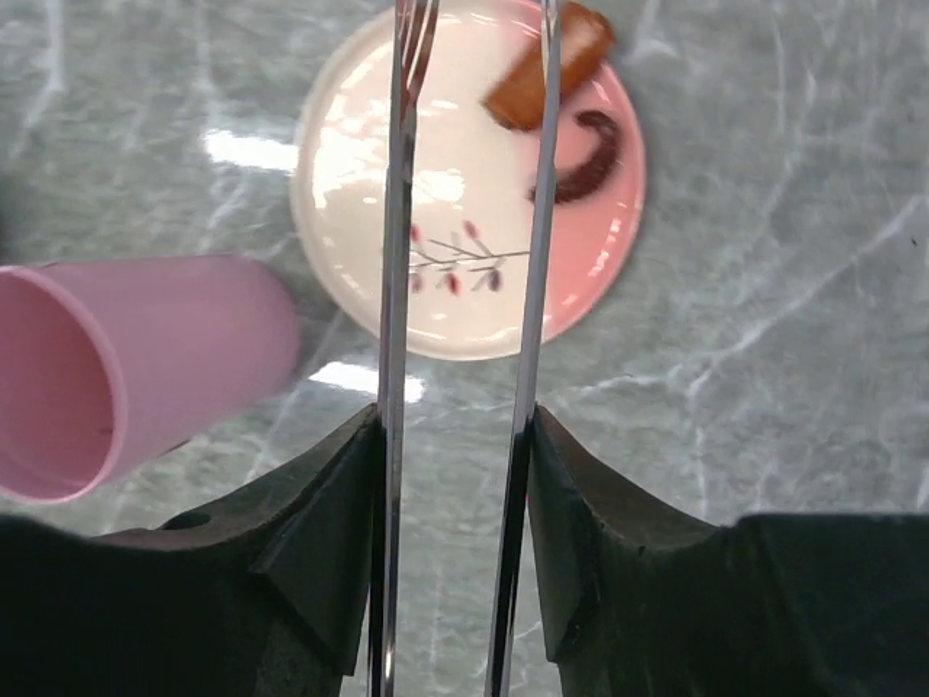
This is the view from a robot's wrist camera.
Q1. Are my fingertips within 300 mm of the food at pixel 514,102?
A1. yes

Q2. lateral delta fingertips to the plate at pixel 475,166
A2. Looks like 4 mm right.

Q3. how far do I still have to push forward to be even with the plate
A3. About 216 mm along the axis.

